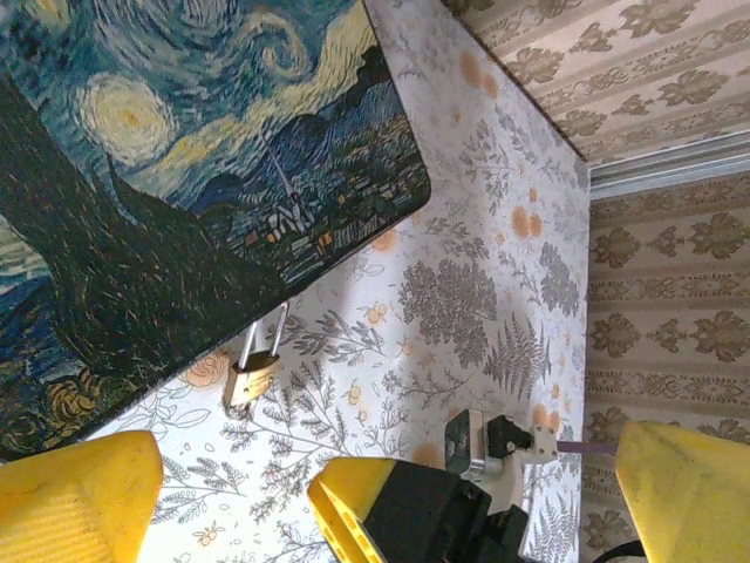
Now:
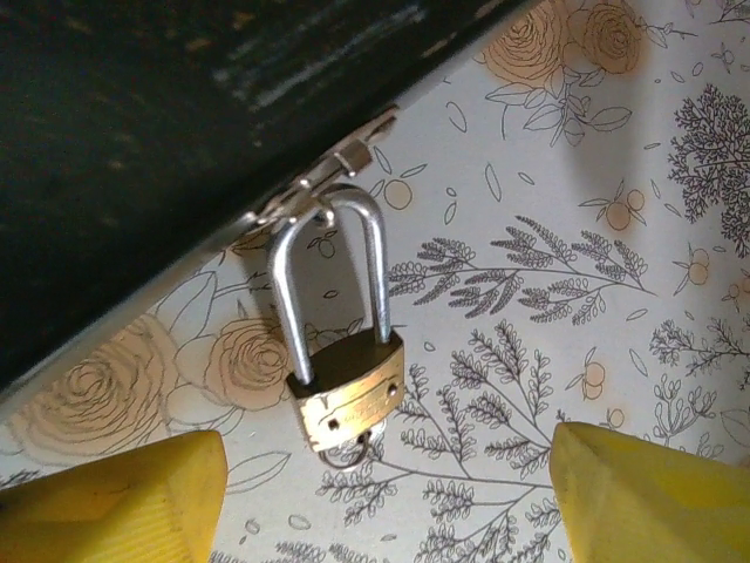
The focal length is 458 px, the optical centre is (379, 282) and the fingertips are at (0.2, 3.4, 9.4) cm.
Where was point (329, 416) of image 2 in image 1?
[246, 385]
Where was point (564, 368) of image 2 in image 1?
[341, 387]
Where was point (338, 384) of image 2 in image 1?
[253, 369]
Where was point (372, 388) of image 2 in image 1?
[264, 375]
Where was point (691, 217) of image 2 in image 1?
[406, 321]
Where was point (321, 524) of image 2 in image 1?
[219, 450]
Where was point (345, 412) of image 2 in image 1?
[252, 384]
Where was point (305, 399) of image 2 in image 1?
[240, 374]
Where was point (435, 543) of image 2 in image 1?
[271, 468]
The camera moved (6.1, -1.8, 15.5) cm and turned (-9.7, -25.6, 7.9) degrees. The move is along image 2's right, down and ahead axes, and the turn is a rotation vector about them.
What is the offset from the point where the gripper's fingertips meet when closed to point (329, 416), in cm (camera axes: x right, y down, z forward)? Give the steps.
Same point in image 1: (246, 385)
Lens distortion: small
Without the rotation = (246, 385) rotated by (9.7, 25.6, -7.9) degrees = (465, 306)
Parallax in x = 465 - 329 = 136 px
Pixels from centre = 465 - 379 = 86 px
Depth = (focal length × move right - pixels from centre × move ahead) / parallax = (458 × 6.1 - 86 × 15.5) / 136 = (2793.8 - 1333) / 136 = 1460.8 / 136 = 10.7 cm
Right of the camera = (x - centre x) × depth / focal length = (329 - 379) × 10.7 / 458 = -1.2 cm
Down from the camera = (y - centre y) × depth / focal length = (416 - 282) × 10.7 / 458 = 3.1 cm
Offset = (right, down, depth) - fingertips = (-1.2, 3.1, 10.7) - (0.2, 3.4, 9.4) = (-1.4, -0.3, 1.3) cm
Would the fingertips close on that exact spot? maybe
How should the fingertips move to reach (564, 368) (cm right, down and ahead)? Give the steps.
Same point in image 1: (341, 387)
Lens distortion: small
Without the rotation = (341, 387) rotated by (9.7, 25.6, -7.9) degrees = (562, 301)
Parallax in y = 301 - 368 = -67 px
Pixels from centre = 301 - 282 = 19 px
Depth = (focal length × move down - pixels from centre × move ahead) / parallax = (458 × (-1.8) - 19 × 15.5) / (-67) = (-824.4 - 294.5) / (-67) = -1118.9 / (-67) = 16.7 cm
Right of the camera = (x - centre x) × depth / focal length = (564 - 379) × 16.7 / 458 = 6.7 cm
Down from the camera = (y - centre y) × depth / focal length = (368 - 282) × 16.7 / 458 = 3.1 cm
Offset = (right, down, depth) - fingertips = (6.7, 3.1, 16.7) - (0.2, 3.4, 9.4) = (6.5, -0.3, 7.3) cm
Would the fingertips close on that exact spot? no
